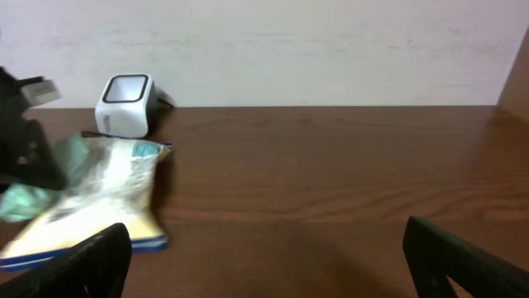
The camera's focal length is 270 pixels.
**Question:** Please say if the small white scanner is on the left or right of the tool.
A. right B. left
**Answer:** B

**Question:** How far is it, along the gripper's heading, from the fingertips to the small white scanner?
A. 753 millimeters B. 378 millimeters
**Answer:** B

